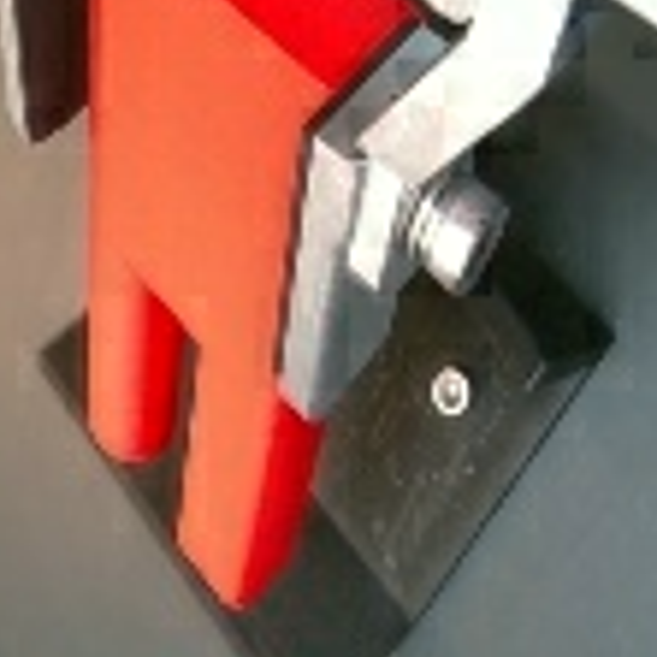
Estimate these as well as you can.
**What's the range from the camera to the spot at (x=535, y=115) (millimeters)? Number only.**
253

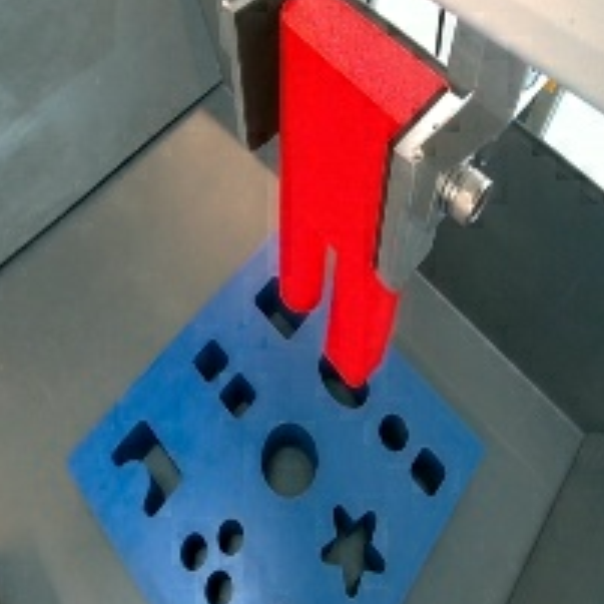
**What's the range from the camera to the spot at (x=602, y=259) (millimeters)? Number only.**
355

